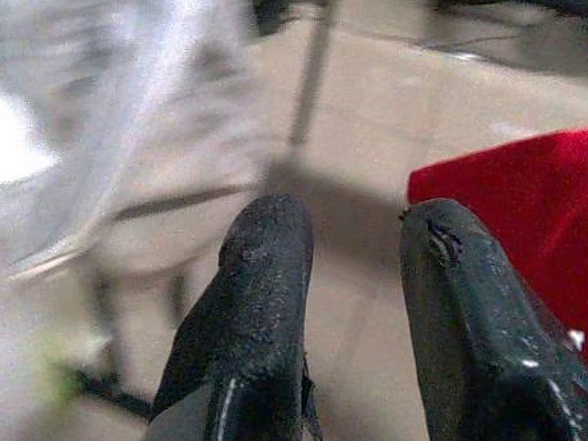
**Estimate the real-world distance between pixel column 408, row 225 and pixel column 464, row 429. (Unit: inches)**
roughly 1.5 in

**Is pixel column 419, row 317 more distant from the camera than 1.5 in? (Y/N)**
Y

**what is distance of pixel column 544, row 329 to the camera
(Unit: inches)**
roughly 2.5 in

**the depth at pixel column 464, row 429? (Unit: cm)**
roughly 6.4 cm

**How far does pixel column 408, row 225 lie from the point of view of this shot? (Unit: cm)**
roughly 9.3 cm

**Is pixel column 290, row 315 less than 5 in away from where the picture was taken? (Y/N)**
Y

